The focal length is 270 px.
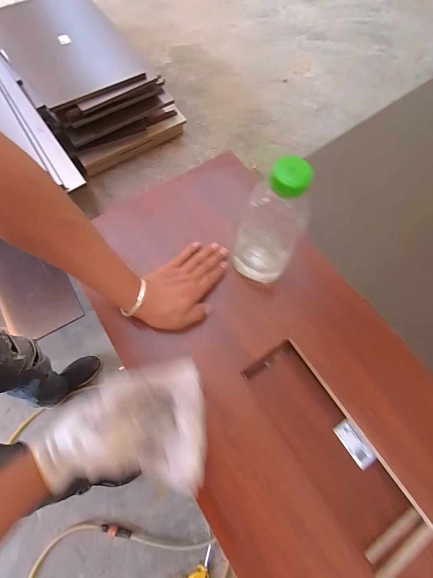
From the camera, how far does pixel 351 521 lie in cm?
36.2

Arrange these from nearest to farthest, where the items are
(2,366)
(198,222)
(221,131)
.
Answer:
(198,222) → (2,366) → (221,131)

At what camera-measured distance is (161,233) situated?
1.704ft

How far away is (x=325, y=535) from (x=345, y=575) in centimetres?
4.5

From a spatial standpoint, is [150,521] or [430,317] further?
[150,521]

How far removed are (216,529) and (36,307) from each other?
960mm

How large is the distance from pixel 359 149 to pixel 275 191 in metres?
0.499

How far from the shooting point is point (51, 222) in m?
0.289

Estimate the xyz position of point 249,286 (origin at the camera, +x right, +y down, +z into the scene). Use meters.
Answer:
(0.055, -0.004, 0.450)

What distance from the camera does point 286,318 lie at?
43.5cm

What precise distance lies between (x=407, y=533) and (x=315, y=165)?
0.719 meters

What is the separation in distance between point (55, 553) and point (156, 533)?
0.322 meters

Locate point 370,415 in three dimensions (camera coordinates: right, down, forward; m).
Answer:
(0.224, 0.184, 0.388)

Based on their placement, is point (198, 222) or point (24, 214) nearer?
point (24, 214)

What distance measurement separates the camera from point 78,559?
0.859 metres

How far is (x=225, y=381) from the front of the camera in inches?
16.47

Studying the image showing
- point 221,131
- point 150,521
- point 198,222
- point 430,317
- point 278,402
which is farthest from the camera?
point 221,131

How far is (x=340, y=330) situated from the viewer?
0.420 meters

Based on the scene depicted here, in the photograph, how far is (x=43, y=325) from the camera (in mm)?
964

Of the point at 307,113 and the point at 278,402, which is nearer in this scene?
the point at 278,402

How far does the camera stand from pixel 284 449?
15.02 inches

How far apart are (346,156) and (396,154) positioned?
10.3 centimetres

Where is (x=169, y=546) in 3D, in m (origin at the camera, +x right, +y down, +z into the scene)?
(-0.153, 0.839, 0.869)
